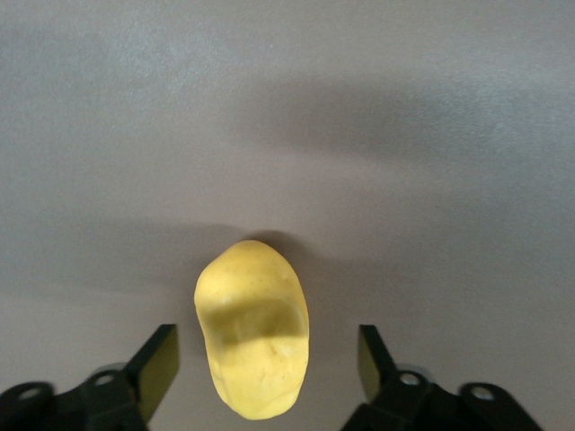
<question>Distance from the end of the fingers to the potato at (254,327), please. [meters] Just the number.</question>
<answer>0.024</answer>
